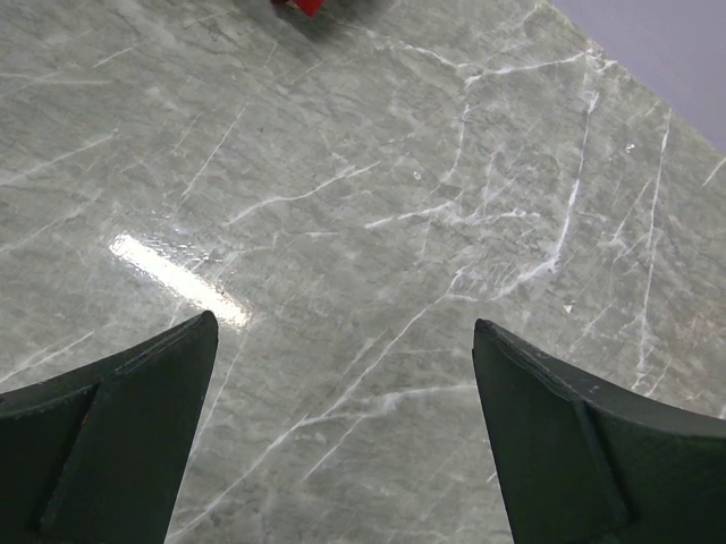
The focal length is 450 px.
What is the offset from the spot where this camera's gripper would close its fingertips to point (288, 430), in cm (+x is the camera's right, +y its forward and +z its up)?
(-4.2, 14.4, -8.5)

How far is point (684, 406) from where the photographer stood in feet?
1.350

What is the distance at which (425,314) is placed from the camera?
0.342 metres

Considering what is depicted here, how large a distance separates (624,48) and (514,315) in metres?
0.331

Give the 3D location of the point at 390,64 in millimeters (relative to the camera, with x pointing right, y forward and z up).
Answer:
(25, 378, 181)

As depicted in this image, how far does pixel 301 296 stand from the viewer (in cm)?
31.4

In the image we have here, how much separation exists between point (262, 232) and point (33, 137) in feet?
0.503

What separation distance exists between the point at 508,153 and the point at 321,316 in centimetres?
23.1

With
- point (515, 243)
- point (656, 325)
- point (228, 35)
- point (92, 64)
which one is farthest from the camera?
point (656, 325)

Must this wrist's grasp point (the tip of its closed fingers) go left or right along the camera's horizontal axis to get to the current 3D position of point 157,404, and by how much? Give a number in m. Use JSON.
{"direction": "left", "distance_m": 0.044}

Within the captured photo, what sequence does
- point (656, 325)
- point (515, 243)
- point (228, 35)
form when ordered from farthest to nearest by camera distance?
point (656, 325)
point (515, 243)
point (228, 35)

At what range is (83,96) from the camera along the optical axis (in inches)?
11.50

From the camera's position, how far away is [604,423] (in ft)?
0.227

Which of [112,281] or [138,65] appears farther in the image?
[138,65]

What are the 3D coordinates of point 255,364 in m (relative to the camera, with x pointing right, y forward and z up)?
(-0.070, 0.295, -0.059)

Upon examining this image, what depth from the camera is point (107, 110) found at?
0.295 m

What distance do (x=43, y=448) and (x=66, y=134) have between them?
28.3 cm

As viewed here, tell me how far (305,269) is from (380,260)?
59 mm

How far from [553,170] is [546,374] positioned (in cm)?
37.0

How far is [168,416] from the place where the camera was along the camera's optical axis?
4.48 inches

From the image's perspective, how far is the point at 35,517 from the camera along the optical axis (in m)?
0.071

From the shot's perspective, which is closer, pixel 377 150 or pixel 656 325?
pixel 377 150

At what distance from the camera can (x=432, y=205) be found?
0.364 meters

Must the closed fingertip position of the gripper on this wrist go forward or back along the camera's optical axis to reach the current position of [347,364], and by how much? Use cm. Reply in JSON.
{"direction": "forward", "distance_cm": 16.6}

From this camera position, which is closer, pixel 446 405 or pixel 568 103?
pixel 446 405

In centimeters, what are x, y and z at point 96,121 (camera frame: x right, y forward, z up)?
(-17.6, 29.2, 10.2)

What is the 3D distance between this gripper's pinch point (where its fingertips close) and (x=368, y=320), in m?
0.178
